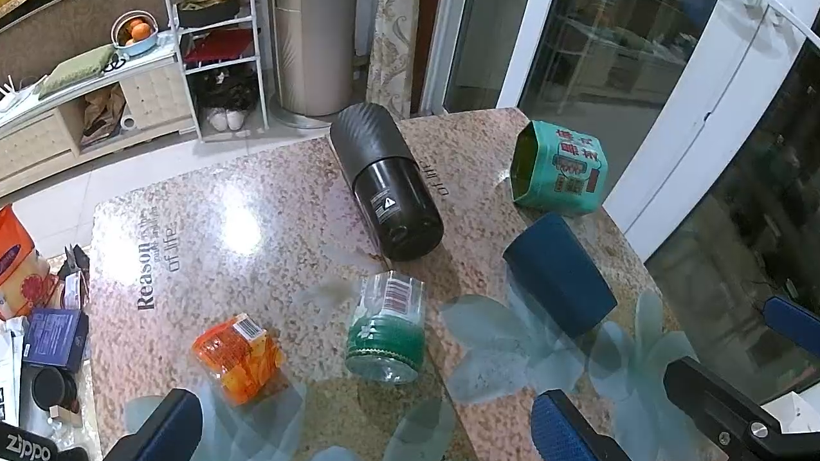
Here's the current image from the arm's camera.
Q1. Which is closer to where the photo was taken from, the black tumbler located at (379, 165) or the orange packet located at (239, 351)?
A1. orange packet

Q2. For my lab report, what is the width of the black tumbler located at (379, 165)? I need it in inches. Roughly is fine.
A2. 3

